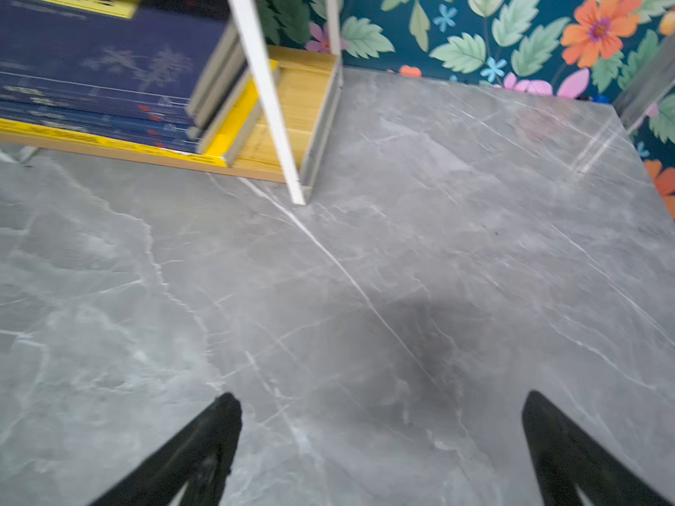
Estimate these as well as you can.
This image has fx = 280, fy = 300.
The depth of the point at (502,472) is 8 centimetres.
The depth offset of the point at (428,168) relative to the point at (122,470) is 11 centimetres.
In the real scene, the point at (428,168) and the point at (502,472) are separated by 28 centimetres, point to point.
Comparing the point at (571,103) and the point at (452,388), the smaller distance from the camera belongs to the point at (452,388).
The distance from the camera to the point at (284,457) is 19 centimetres.
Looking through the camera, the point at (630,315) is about 22 centimetres away.
